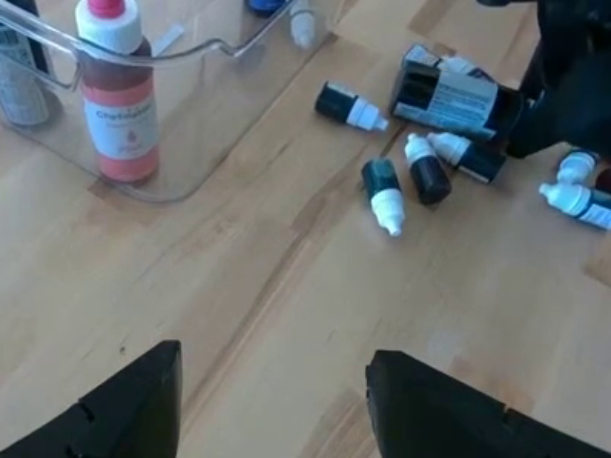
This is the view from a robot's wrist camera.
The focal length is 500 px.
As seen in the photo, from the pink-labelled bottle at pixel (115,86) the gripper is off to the right.
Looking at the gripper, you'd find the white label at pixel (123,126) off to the left in this shot.
